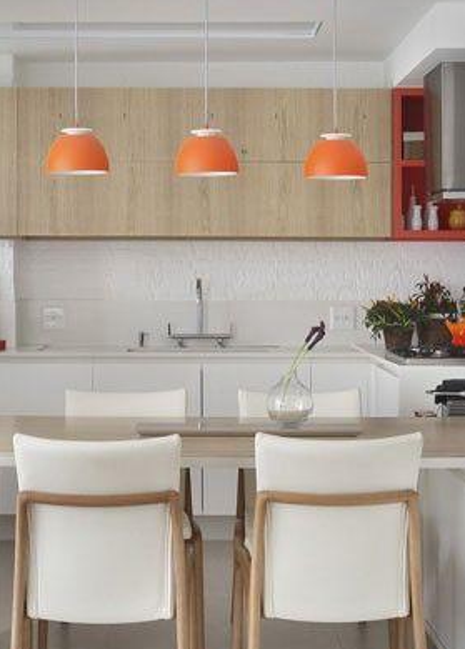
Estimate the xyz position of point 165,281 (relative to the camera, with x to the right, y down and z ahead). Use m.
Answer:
(-0.40, -0.26, 7.62)

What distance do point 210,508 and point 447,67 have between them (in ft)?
8.60

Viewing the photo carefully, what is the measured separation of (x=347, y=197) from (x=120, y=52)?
154 centimetres

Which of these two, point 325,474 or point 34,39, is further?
point 34,39

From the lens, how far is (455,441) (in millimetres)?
4397

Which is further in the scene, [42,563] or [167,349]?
[167,349]

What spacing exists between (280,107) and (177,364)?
1.61 meters

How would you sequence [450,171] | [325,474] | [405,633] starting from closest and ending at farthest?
[325,474]
[405,633]
[450,171]

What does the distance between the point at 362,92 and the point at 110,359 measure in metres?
2.10

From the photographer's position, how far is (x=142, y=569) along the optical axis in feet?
12.4

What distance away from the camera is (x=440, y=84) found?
6419 millimetres

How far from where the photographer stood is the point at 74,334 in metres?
7.58

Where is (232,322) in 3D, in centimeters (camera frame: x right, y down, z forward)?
(0, -1, 763)

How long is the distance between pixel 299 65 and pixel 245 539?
12.0ft

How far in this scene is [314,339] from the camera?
4.60m

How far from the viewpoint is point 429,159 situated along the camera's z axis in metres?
6.88

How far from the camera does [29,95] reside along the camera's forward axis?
7.13m

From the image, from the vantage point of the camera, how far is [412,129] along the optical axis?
7318mm

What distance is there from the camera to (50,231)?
7.15 meters

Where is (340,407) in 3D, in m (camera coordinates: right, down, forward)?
(0.43, 0.33, 5.13)

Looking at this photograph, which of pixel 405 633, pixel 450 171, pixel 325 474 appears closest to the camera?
pixel 325 474

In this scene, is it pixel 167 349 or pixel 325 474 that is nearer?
pixel 325 474

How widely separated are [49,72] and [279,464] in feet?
14.2
